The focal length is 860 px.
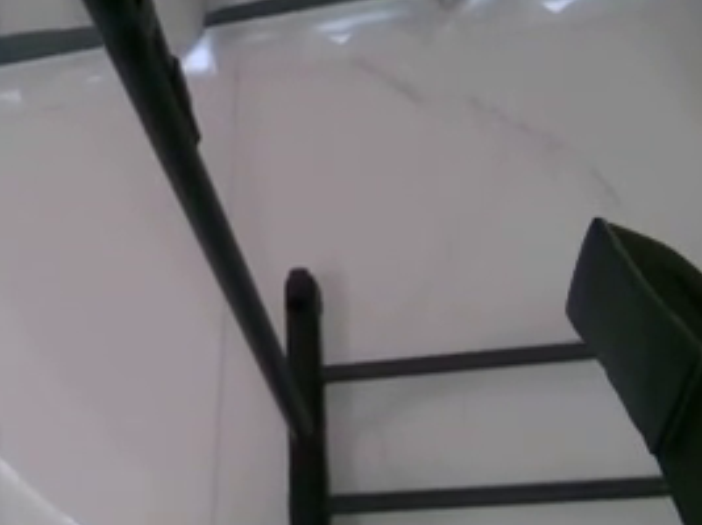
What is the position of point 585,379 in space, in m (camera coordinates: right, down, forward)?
(0.222, 0.115, 0.893)

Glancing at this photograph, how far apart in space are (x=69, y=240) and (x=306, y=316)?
14.28 inches

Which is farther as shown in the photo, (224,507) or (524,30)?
(524,30)

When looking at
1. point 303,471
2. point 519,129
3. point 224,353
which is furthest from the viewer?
point 519,129

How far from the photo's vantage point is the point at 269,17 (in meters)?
1.26

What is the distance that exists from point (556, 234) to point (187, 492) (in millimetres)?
488

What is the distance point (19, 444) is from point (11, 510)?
78 millimetres

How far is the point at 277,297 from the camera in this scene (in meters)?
0.99

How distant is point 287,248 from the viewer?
103.4 cm

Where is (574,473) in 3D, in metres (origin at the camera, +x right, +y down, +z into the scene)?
(0.201, 0.196, 0.839)

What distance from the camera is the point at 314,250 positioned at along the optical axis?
1027 mm

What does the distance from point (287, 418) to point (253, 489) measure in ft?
0.36

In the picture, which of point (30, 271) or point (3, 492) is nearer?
point (3, 492)

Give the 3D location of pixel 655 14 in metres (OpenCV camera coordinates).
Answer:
(0.376, -0.314, 1.175)

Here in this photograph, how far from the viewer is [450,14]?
4.015ft

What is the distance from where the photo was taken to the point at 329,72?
119.7cm

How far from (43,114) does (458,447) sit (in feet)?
2.59

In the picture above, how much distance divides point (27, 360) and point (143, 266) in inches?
7.26

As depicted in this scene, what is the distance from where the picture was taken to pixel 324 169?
3.605 ft

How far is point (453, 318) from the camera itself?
0.95 metres

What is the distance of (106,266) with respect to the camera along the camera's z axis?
41.53 inches

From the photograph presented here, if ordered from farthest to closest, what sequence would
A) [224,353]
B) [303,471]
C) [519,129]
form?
[519,129], [224,353], [303,471]

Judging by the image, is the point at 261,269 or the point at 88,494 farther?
the point at 261,269
